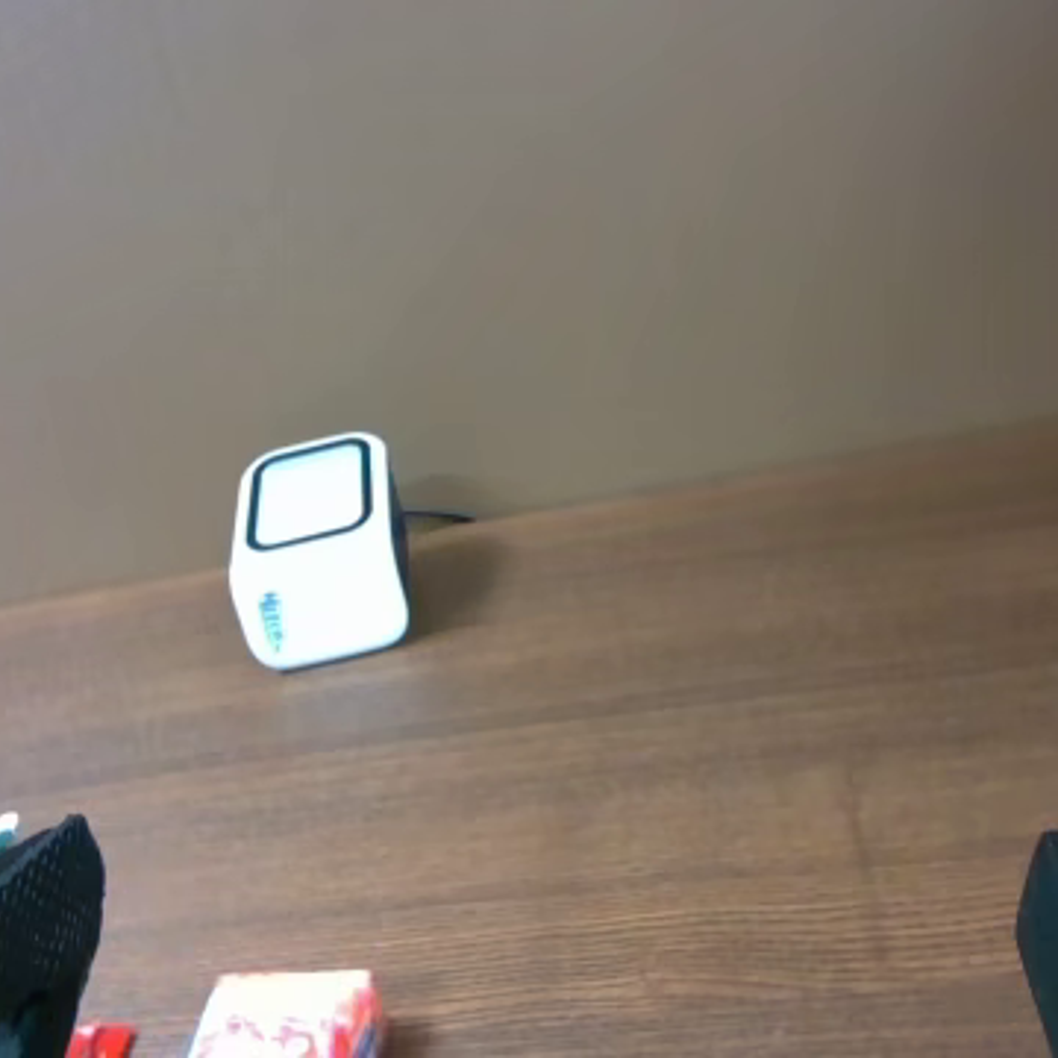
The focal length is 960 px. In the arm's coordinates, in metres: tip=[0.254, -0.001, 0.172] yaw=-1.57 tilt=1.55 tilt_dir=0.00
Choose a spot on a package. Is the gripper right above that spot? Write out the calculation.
Package: at (292, 1015)
Where the gripper would land: below the picture
Offset right in the picture ≈ -0.106 m
Offset up in the picture ≈ 0.107 m
Picture right, in the arm's axes = (cos(yaw), sin(yaw)) = (cos(-1.57), sin(-1.57)) = (0.001, -1.000)
Picture up, in the arm's axes = (-sin(yaw), cos(yaw)) = (1.000, 0.001)
Move = offset right × picture right + offset up × picture up = -0.106 × (0.001, -1.000) + 0.107 × (1.000, 0.001) = (0.107, 0.106) m
Goal = tip + move = (0.254, -0.001) + (0.107, 0.106) = (0.361, 0.105) m
Distance to move = √(0.107² + 0.106²) = 0.151 m
Lined up (within 0.02 m)? 0.151 ≥ 0.02, so no
